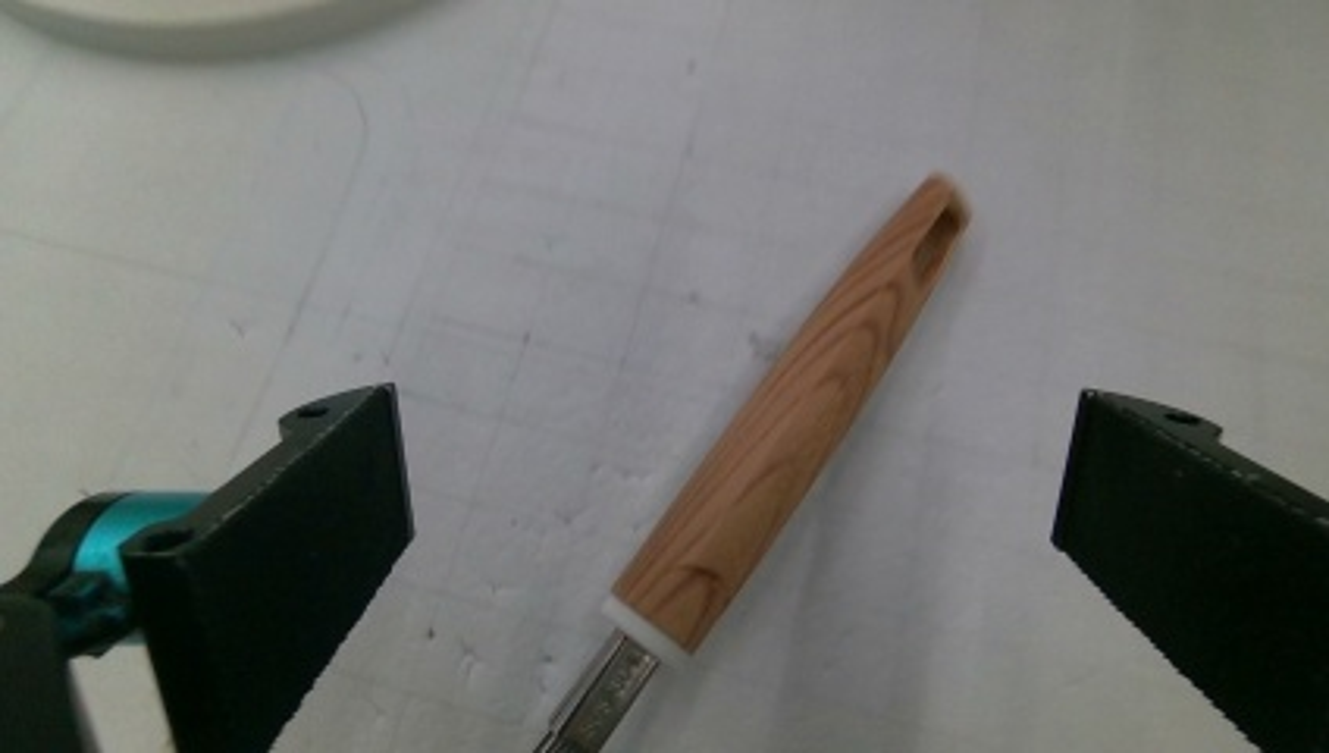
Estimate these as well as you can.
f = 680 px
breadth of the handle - 1.9 cm.
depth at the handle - 13.3 cm.
